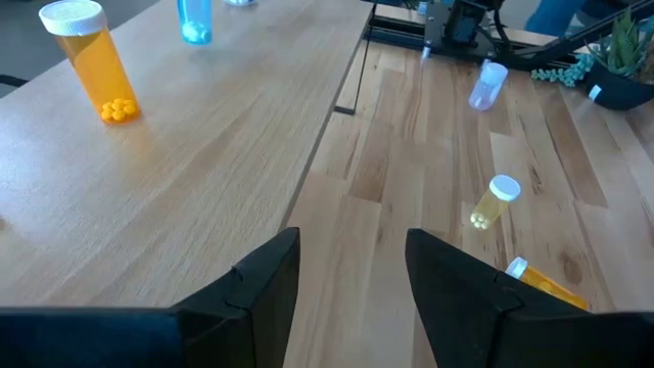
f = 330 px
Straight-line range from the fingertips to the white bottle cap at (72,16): 0.172 meters.
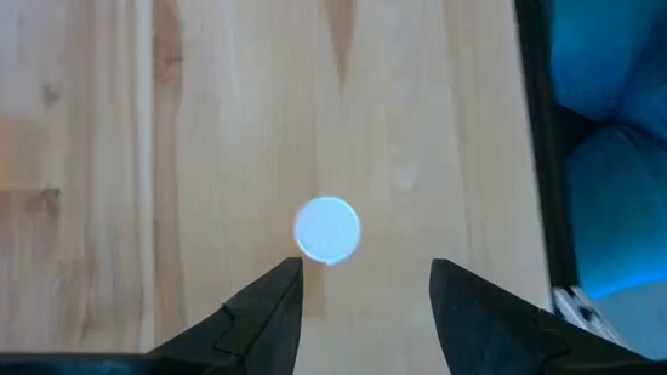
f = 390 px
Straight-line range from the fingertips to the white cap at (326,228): 0.059 meters.
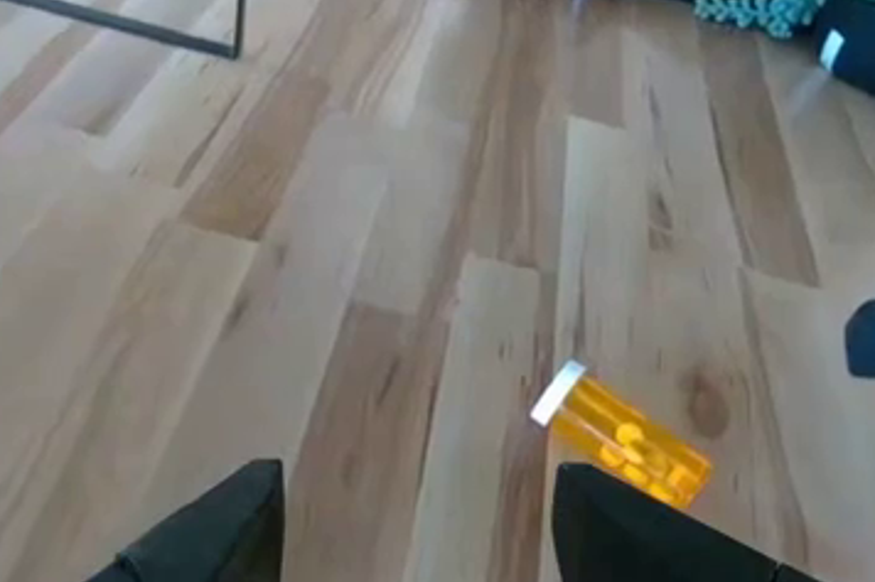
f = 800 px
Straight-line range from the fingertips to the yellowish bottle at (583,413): 0.201 meters.
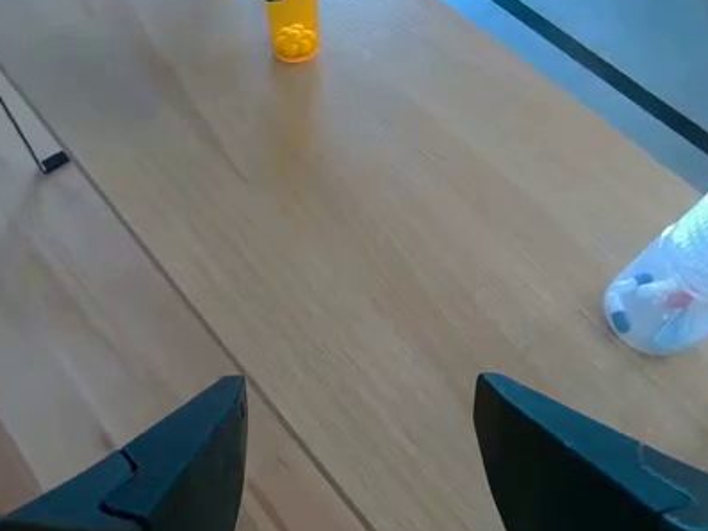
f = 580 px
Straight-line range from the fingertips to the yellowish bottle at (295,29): 0.202 meters.
